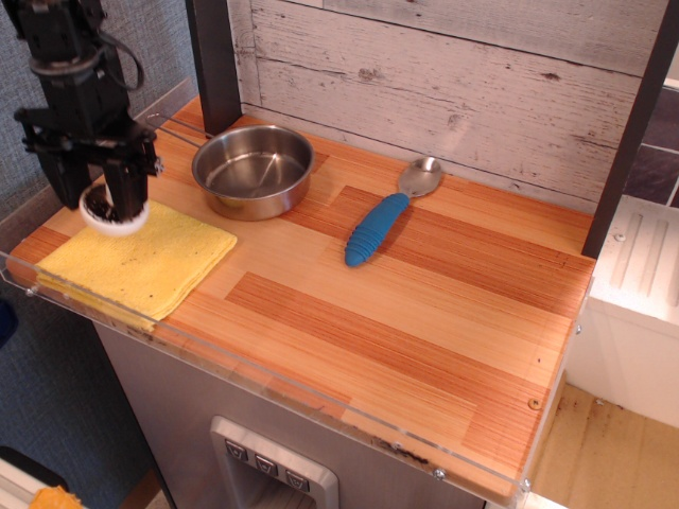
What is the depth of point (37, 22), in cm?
36.2
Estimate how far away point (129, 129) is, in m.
0.410
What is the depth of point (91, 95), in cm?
39.8
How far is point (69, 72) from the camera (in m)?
0.375
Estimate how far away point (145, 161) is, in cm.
41.5
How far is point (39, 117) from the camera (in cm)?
42.3
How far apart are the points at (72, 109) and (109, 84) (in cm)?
3.1
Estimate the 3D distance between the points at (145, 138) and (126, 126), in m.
0.021
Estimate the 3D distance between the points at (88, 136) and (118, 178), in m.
0.031
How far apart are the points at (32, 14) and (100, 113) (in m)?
0.070
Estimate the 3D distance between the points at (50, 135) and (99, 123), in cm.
4.2
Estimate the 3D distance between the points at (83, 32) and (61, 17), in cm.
1.9
